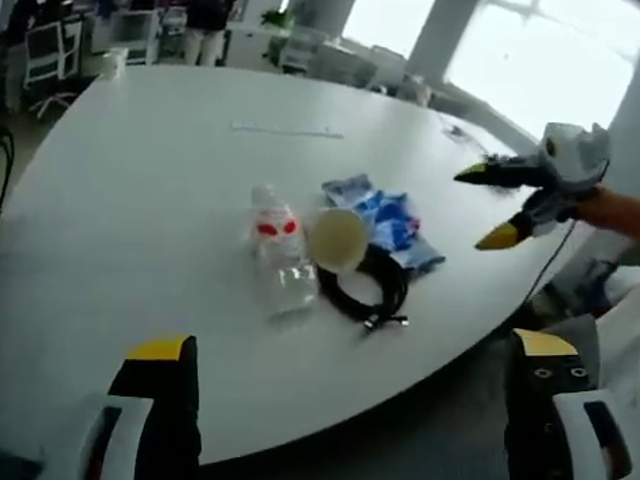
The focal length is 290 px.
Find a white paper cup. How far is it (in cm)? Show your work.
Location: (340, 240)
Edge pixels: (326, 269), (346, 209)
Size in the image = √((346 − 326)² + (269 − 209)²) = 63 px
True size ≈ 7.1 cm
Distance from the camera = focal length × true size ÷ size in the image = 290 × 7.1 ÷ 63 = 32.7 cm
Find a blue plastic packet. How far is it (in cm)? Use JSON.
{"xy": [393, 225], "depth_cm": 44.5}
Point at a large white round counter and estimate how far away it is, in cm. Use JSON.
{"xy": [128, 195], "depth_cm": 32.3}
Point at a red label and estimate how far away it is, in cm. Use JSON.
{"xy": [268, 229], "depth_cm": 30.5}
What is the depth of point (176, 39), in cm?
218.9
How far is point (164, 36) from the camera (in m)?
2.102
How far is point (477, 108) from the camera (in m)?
2.405
